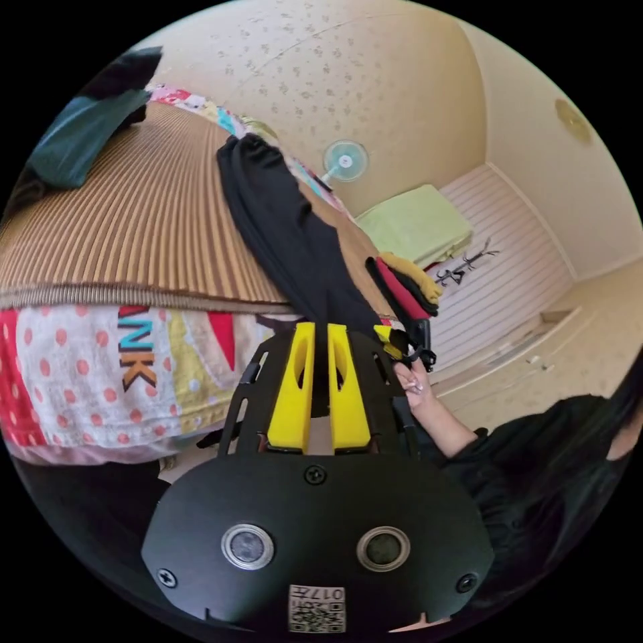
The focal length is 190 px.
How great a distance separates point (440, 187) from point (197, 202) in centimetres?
343.4

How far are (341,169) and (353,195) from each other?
65.4cm

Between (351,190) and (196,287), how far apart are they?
92.88 inches

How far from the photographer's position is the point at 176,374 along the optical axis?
127 millimetres

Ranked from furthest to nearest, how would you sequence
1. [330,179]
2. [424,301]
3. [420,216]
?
[420,216]
[330,179]
[424,301]

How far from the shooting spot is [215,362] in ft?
0.532

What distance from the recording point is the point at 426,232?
202.6 cm

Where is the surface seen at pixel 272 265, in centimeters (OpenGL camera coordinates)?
(-7.0, 8.7, -24.7)

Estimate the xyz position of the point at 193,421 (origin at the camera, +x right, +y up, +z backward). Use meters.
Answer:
(-0.119, -0.085, -0.137)

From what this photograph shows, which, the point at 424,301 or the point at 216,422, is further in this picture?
the point at 424,301

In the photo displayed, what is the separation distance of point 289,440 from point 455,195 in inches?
140.02

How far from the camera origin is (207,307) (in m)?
0.166

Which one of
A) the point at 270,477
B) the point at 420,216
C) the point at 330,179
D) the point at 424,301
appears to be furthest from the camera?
the point at 420,216

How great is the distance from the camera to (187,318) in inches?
5.71

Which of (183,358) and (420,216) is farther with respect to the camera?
(420,216)

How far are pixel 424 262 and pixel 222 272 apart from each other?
2627 millimetres

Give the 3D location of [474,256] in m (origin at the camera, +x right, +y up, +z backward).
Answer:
(2.136, 1.026, -2.066)

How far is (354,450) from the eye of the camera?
0.197ft

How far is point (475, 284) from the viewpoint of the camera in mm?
2165

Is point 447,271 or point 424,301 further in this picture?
point 447,271

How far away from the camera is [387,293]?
2.778ft

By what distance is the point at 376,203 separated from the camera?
7.116 ft

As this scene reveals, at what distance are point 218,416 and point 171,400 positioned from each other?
0.055m
